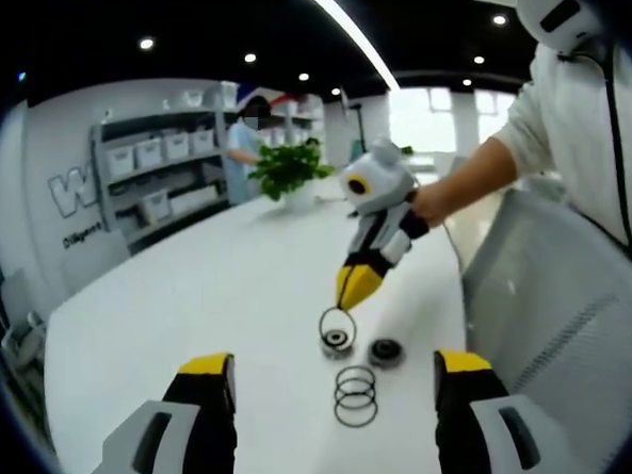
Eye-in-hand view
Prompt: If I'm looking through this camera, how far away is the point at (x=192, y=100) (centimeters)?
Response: 187.9 centimeters

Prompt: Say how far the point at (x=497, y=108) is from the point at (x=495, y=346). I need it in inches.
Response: 226.6 inches

